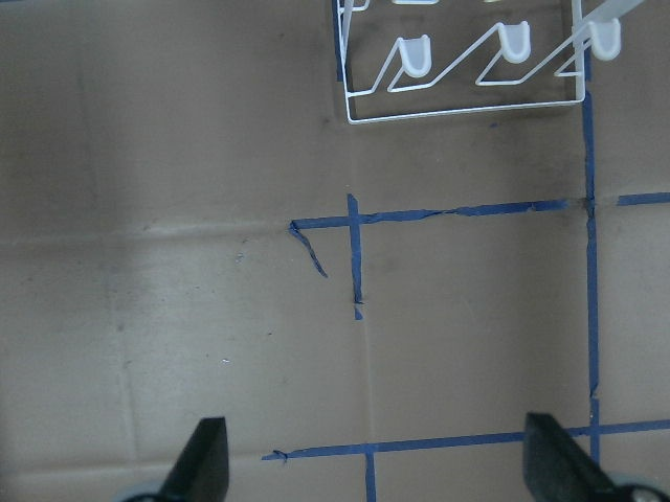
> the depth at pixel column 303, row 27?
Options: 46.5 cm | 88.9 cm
46.5 cm
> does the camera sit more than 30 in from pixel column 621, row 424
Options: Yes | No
No
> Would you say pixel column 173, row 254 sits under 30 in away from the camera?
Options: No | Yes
Yes
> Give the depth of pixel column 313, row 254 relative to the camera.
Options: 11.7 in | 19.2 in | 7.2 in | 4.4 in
19.2 in
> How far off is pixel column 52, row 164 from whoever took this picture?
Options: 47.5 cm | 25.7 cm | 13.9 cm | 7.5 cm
47.5 cm
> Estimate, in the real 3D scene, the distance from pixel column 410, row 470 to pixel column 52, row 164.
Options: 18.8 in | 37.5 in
18.8 in
